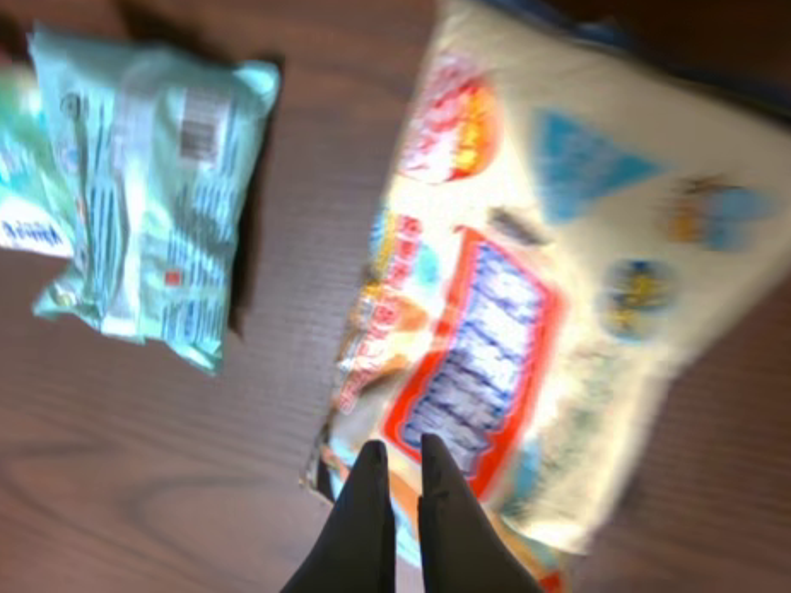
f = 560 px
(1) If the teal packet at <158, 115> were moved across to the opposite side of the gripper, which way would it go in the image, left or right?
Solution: right
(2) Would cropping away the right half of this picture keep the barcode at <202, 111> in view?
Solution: yes
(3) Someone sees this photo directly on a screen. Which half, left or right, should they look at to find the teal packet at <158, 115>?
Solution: left
